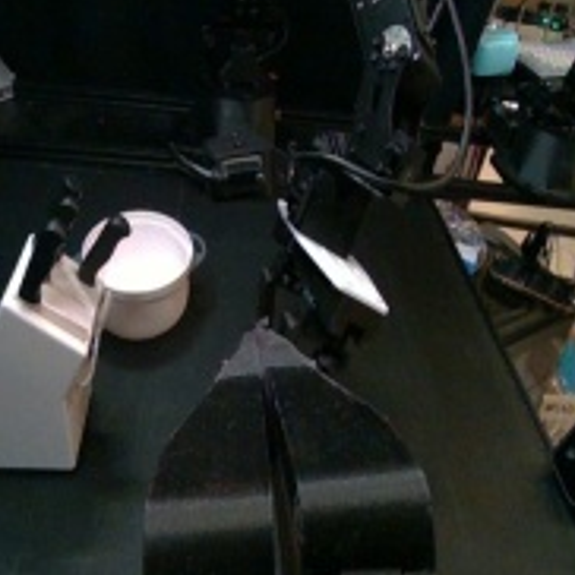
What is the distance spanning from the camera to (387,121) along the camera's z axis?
39.1cm

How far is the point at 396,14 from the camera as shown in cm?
40.5

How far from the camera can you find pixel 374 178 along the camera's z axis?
384mm

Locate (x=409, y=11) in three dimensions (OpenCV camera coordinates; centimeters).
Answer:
(9.7, -16.6, 40.0)

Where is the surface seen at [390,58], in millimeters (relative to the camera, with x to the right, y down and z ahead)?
(80, -136, 395)

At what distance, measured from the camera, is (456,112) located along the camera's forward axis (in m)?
0.98

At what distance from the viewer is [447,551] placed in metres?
0.45

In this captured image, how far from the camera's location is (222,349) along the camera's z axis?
565mm

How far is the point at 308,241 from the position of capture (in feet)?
1.38

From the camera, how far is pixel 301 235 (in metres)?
0.42

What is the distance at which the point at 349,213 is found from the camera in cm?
40.9
